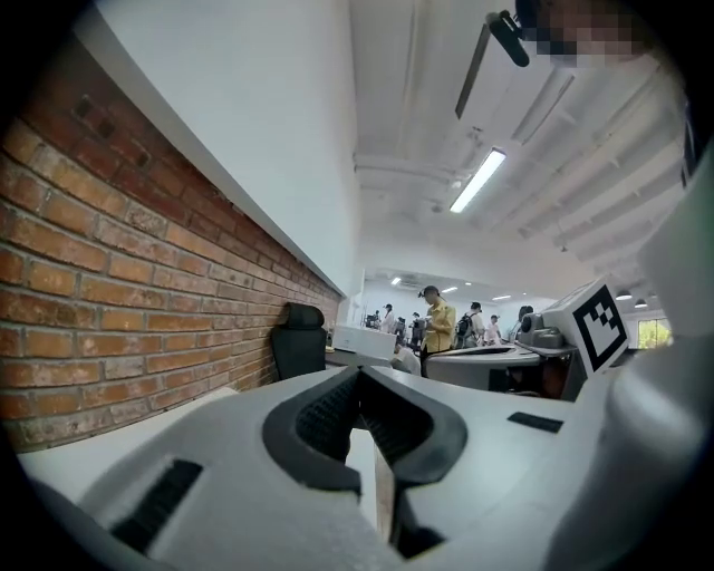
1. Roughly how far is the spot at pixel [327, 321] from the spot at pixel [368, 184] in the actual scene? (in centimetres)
215.8 centimetres
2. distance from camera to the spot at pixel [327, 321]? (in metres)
2.329 metres
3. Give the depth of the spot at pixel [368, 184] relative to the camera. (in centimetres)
237.9 centimetres
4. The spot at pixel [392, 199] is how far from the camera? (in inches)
107.4 inches
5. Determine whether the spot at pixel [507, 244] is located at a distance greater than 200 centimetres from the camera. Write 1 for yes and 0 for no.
1
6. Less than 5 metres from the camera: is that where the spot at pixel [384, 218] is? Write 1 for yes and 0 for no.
1
